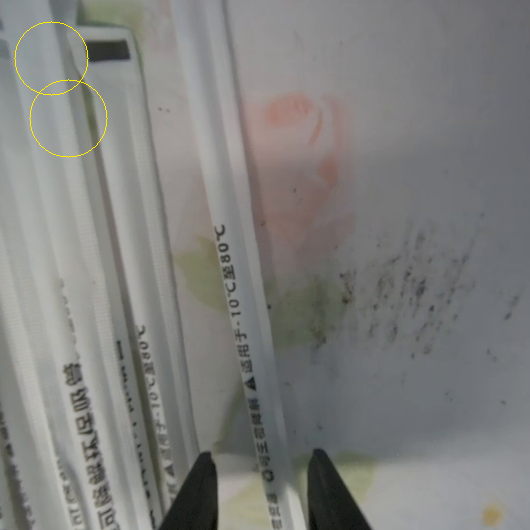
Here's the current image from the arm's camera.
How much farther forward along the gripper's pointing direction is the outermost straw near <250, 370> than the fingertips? 1.5 cm.
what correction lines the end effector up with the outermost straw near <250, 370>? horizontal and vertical Left by 0.1 cm; up by 1.9 cm.
